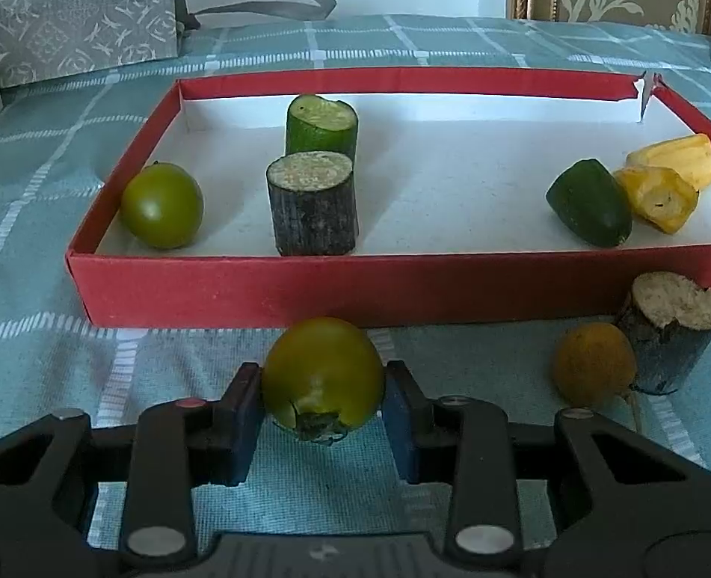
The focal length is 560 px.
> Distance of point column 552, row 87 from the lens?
Close to 33.2 centimetres.
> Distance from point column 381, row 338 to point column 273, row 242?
The distance is about 6.9 centimetres.
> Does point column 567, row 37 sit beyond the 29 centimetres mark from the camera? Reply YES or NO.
YES
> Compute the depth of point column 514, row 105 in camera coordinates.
33.4 centimetres.
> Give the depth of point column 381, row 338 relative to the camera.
Roughly 19.6 centimetres from the viewpoint.
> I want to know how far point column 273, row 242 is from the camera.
I'd say 23.5 centimetres.
